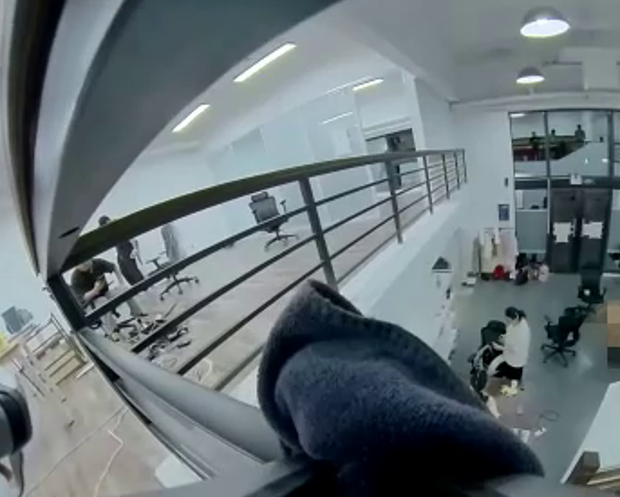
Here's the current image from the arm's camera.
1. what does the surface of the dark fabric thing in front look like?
it looks soft and fuzzy, like fleece.
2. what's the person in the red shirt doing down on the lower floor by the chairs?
their top is white, not red
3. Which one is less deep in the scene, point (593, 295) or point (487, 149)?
point (593, 295)
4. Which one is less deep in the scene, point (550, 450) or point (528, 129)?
point (550, 450)
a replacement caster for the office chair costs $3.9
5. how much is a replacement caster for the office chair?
$3.9
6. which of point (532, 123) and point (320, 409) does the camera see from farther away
point (532, 123)
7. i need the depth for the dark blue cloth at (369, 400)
0.08 m
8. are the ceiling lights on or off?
the ceiling lights are on.
